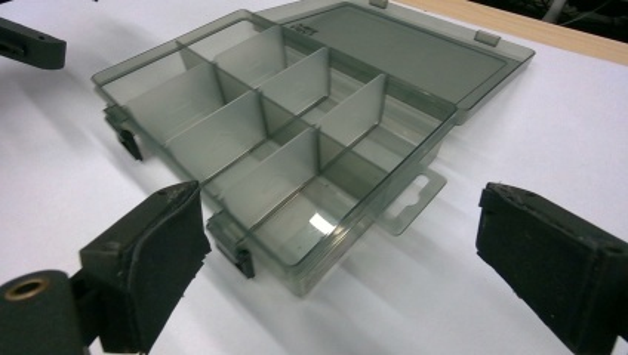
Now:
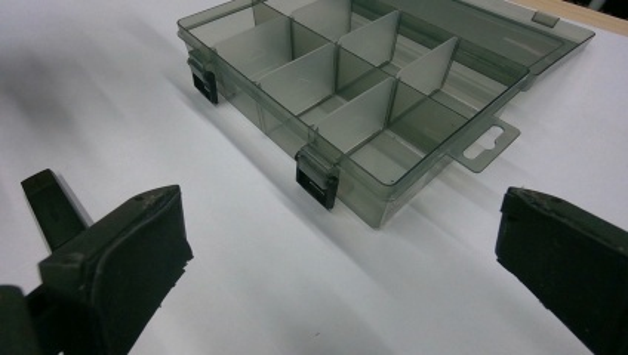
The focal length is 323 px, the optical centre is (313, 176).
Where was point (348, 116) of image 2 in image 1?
[264, 175]
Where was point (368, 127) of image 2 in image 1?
[297, 178]
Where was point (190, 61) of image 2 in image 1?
[106, 118]
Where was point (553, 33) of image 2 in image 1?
[496, 52]
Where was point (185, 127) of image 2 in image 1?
[106, 190]
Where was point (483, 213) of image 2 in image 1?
[417, 267]
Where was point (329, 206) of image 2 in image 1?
[250, 275]
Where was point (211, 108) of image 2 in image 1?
[136, 165]
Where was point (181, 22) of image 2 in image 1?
[96, 78]
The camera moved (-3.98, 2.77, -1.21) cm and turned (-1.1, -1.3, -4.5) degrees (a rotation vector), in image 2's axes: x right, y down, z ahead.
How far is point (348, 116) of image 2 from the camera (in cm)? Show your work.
Same point in image 1: (264, 175)
Lens distortion: small
Without the rotation = (264, 175) rotated by (1.1, 1.3, 4.5) degrees = (272, 165)
Shift in x = 272 - 348 = -76 px
Pixels from centre = 272 - 313 = -41 px
Depth = (focal length * move right - pixels from centre * move ahead) / shift = (323 * (-3.98) - (-41) * (-1.21)) / (-76) = (-1285.54 - 49.61) / (-76) = -1335.15 / (-76) = 17.6 cm
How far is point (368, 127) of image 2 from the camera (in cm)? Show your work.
Same point in image 1: (297, 178)
Lens distortion: small
Without the rotation = (297, 178) rotated by (1.1, 1.3, 4.5) degrees = (304, 171)
Shift in x = 304 - 368 = -64 px
Pixels from centre = 304 - 313 = -9 px
Depth = (focal length * move right - pixels from centre * move ahead) / shift = (323 * (-3.98) - (-9) * (-1.21)) / (-64) = (-1285.54 - 10.89) / (-64) = -1296.43 / (-64) = 20.3 cm
